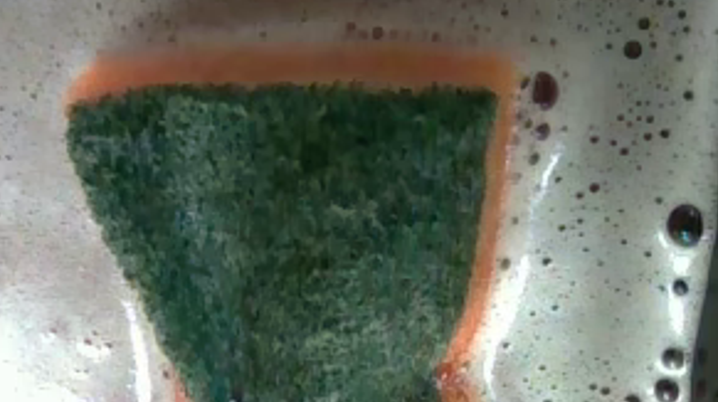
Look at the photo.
Prompt: Need the closer of point (38, 48) and point (314, 104) to the camera.
Response: point (314, 104)

Prompt: the depth at point (428, 210) in centimetres?
Response: 9.5 cm

Prompt: Taking depth into account, what's the distance between point (428, 210) and point (536, 242) in centimetres?
Response: 2.4 cm

